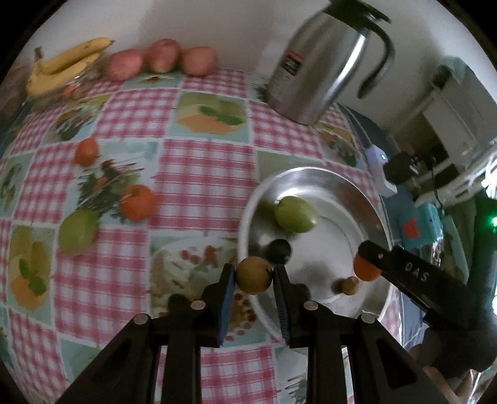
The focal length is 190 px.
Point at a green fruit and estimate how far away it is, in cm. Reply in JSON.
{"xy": [294, 213], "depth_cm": 19.5}
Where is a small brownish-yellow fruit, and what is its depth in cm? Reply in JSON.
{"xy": [254, 272], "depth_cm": 10.6}
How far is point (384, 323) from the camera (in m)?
0.216
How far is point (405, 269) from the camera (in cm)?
9.0
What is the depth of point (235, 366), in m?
0.149
